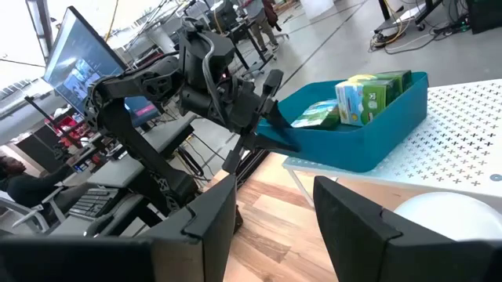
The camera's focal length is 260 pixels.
The sideways correction needed to align the end effector with the green packet is 12 cm to the right.
Measured along the approach axis, the fingertips are short of the green packet by 38 cm.
